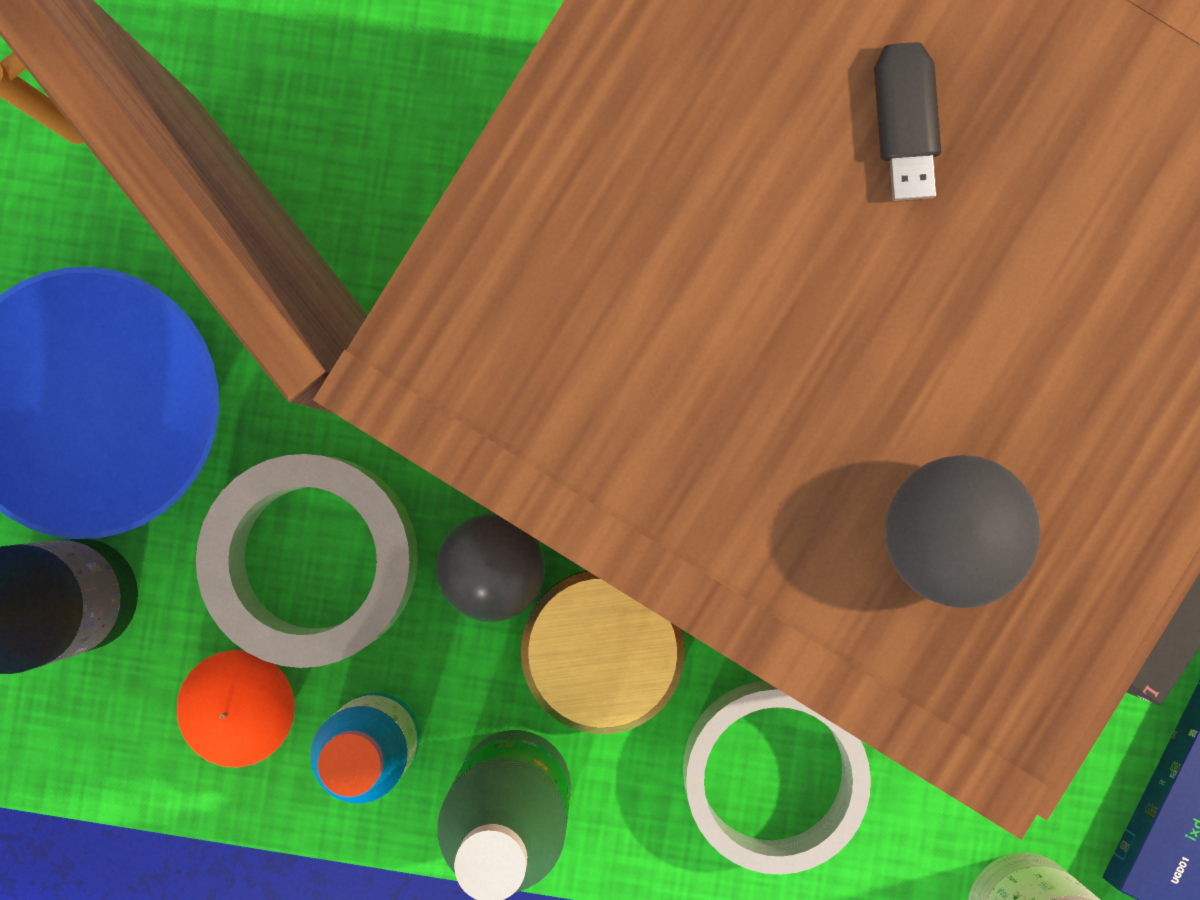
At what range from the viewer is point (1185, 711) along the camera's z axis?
3.582 feet

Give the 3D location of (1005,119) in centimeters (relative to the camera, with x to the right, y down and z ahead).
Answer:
(11.8, -9.6, 59.9)

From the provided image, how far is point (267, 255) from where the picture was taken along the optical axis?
72.7 centimetres

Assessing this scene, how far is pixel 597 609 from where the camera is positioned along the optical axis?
1.062m

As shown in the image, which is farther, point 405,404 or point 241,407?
point 241,407

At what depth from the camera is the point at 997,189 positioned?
1.965ft

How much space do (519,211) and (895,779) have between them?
0.582 meters

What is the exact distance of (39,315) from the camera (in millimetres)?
1081

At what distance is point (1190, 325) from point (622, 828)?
57.4 centimetres

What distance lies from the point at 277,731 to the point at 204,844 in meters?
0.733

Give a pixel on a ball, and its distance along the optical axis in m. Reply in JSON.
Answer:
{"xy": [962, 531], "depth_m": 0.555}

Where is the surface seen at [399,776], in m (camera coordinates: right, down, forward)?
(-0.099, 0.162, 1.017)

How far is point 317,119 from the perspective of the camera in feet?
3.617

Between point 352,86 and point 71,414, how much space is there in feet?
0.757

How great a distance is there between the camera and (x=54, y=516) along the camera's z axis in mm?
1070

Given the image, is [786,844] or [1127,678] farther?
[786,844]

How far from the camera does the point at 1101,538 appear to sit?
23.50 inches

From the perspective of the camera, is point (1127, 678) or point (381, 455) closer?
point (1127, 678)
